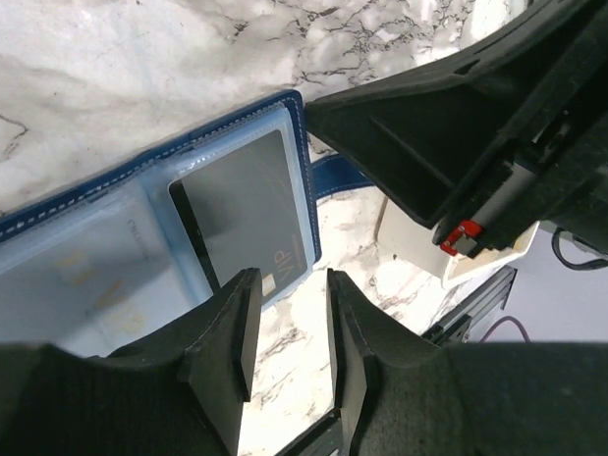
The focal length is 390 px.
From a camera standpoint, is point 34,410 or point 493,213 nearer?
point 34,410

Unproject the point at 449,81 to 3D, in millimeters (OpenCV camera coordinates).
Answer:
(52, -52, 135)

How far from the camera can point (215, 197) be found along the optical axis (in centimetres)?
15.5

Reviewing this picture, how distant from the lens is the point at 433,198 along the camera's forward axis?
0.167 m

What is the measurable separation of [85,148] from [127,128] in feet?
0.049

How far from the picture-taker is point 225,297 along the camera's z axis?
110 mm

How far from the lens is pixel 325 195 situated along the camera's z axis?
0.221 m

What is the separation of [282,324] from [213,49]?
0.160m

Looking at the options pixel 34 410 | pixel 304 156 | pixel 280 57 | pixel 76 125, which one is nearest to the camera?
pixel 34 410

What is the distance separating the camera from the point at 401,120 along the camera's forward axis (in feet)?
0.522

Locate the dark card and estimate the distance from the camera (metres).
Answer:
[248,211], 0.171 metres

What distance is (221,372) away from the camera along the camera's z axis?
0.091m

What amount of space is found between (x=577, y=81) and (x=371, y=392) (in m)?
0.110

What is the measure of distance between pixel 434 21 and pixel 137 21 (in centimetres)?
19.7

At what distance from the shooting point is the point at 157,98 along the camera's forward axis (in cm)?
13.7

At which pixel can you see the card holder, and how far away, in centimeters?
[239, 121], 15.8 centimeters

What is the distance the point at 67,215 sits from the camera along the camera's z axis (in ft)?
0.399

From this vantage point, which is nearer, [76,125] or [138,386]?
[138,386]

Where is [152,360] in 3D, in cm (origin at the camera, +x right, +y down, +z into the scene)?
(-2.5, 2.2, 6.3)
